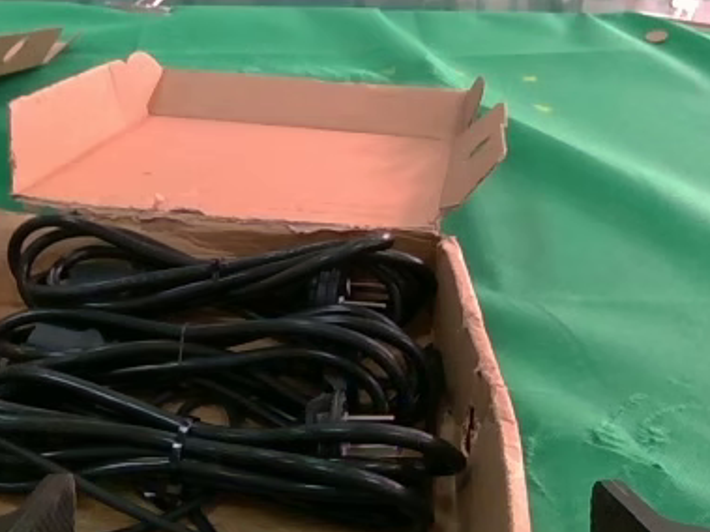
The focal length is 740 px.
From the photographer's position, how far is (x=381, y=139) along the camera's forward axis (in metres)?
0.483

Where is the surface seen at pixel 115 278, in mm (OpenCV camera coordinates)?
(-109, 5, 329)

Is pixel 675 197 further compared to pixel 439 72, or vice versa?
pixel 439 72

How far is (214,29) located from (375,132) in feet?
0.825

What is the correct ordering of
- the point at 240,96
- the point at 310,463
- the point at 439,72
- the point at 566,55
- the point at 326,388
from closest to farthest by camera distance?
the point at 310,463
the point at 326,388
the point at 240,96
the point at 439,72
the point at 566,55

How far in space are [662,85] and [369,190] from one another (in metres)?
0.296

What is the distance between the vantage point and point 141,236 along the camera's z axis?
346 millimetres

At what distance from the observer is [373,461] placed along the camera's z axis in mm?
265

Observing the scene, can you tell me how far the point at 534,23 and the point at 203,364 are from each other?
1.679 feet

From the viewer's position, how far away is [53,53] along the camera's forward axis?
58.2 cm

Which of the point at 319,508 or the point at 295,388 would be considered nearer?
the point at 319,508

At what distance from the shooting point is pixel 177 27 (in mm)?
660

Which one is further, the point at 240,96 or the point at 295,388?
the point at 240,96

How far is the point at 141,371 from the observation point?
0.301m

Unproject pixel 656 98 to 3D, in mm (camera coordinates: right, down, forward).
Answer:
(226, -126, 553)

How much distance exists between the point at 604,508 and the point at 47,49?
550 millimetres

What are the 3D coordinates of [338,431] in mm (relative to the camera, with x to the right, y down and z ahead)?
(-6, 56, 257)

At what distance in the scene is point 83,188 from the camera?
397 millimetres

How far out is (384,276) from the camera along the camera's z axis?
330mm

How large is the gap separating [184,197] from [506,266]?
176 mm

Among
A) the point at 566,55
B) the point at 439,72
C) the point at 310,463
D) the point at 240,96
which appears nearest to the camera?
the point at 310,463

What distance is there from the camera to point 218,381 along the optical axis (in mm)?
306

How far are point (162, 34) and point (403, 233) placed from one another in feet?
1.385
